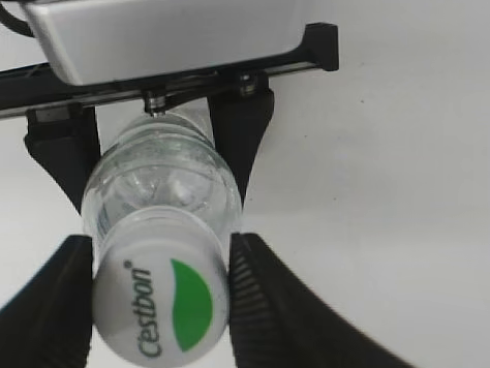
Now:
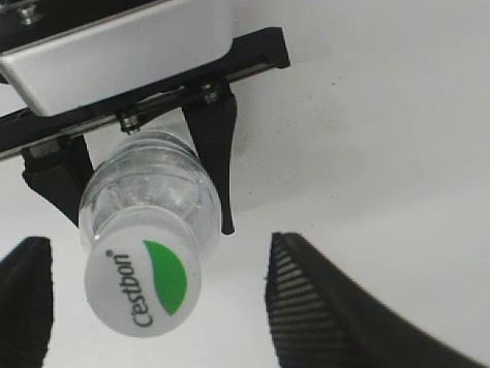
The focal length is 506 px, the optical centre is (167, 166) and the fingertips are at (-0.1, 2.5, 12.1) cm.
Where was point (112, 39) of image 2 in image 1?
[169, 7]
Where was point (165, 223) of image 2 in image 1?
[197, 240]
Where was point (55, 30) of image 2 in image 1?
out of view
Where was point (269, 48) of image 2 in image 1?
[318, 46]
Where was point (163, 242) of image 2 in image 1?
[194, 266]
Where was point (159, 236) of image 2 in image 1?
[190, 257]
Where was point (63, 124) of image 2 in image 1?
[80, 92]
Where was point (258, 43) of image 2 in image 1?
[309, 39]
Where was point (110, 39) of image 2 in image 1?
[167, 7]
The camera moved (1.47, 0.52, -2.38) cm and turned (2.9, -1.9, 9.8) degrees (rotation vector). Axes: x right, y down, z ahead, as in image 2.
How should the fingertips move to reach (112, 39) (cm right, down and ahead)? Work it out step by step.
Match in image 1: (169, 7)
Lens distortion: small
With the camera's turn undone = (169, 7) rotated by (-2.9, 1.9, -9.8) degrees = (161, 35)
Parallax in x = 161 - 112 = 49 px
Pixels from centre = 161 - 167 = -6 px
Depth = (focal length * move right - pixels from centre * move ahead) / parallax = (506 * 1.47 - (-6) * (-2.38)) / 49 = (743.82 - 14.28) / 49 = 729.54 / 49 = 14.9 cm
Right of the camera = (x - centre x) * depth / focal length = (112 - 167) * 14.9 / 506 = -1.6 cm
Down from the camera = (y - centre y) * depth / focal length = (39 - 166) * 14.9 / 506 = -3.7 cm
From the fingertips = (right, down, depth) - fingertips = (-1.6, -3.7, 14.9) - (-0.1, 2.5, 12.1) = (-1.5, -6.2, 2.8) cm
Is that point where the fingertips would close? no
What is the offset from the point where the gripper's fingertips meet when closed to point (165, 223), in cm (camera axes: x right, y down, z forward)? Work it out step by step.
Match in image 1: (197, 240)
Lens distortion: small
With the camera's turn undone = (197, 240) rotated by (-2.9, 1.9, -9.8) degrees = (229, 259)
Parallax in x = 229 - 165 = 64 px
Pixels from centre = 229 - 167 = 62 px
Depth = (focal length * move right - pixels from centre * move ahead) / parallax = (506 * 1.47 - 62 * (-2.38)) / 64 = (743.82 - (-147.56)) / 64 = 891.38 / 64 = 13.9 cm
Right of the camera = (x - centre x) * depth / focal length = (165 - 167) * 13.9 / 506 = -0.1 cm
Down from the camera = (y - centre y) * depth / focal length = (223 - 166) * 13.9 / 506 = 1.6 cm
From the fingertips = (right, down, depth) - fingertips = (-0.1, 1.6, 13.9) - (-0.1, 2.5, 12.1) = (0.0, -0.9, 1.8) cm
Is that point where the fingertips would close? no
